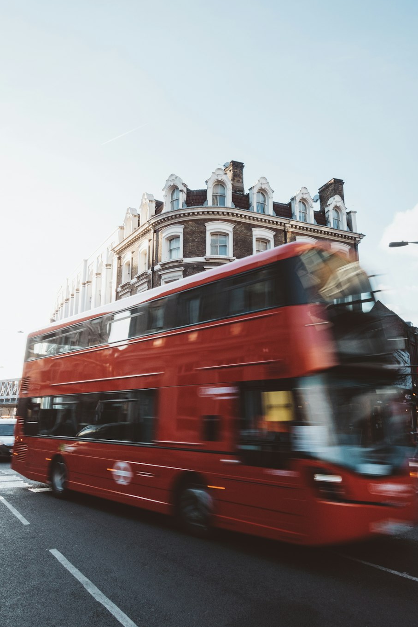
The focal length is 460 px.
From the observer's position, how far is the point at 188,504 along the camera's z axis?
7.47 m

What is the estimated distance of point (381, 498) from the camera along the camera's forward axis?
563 cm

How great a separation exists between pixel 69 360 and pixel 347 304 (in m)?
7.03

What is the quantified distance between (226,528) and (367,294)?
3.93 meters

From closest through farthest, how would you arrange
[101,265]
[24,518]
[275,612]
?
[275,612] → [24,518] → [101,265]

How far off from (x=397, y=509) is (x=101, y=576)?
3.63 m

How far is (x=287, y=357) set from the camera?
235 inches

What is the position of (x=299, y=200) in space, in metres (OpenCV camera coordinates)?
(6.36, -7.91, 32.11)

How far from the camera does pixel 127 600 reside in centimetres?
467

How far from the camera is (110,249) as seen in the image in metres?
39.1

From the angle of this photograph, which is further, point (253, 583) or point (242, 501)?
point (242, 501)

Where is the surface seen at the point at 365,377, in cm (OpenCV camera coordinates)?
(208, 85, 615)

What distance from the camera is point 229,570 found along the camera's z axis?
566 centimetres

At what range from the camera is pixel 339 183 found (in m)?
34.3

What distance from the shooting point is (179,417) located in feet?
25.1

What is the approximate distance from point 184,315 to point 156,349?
915 millimetres

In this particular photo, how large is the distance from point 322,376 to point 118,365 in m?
4.72

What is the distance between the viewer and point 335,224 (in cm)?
3258

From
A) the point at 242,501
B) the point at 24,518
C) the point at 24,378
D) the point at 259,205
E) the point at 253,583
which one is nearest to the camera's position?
the point at 253,583

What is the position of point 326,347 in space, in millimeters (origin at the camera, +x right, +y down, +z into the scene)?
(1474, 425, 5816)

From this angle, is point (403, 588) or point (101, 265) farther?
point (101, 265)

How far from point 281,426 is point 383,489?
1.42 m

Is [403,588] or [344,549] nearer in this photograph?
[403,588]
